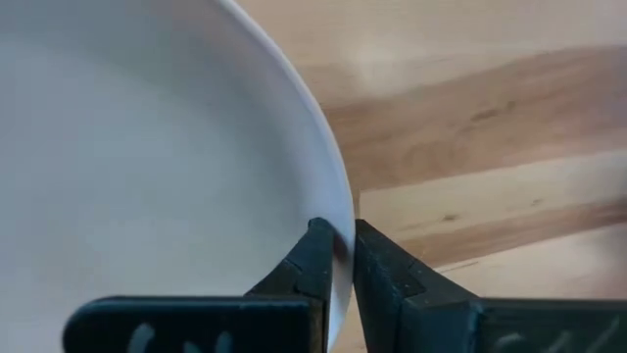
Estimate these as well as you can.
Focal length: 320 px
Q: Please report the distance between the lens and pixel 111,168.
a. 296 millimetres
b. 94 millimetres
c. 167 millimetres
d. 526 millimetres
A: b
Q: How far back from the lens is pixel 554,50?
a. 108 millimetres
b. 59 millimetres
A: a
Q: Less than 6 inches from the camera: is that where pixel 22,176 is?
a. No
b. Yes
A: b
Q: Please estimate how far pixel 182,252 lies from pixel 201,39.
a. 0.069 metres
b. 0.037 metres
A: a
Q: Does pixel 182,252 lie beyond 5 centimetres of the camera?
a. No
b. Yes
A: b
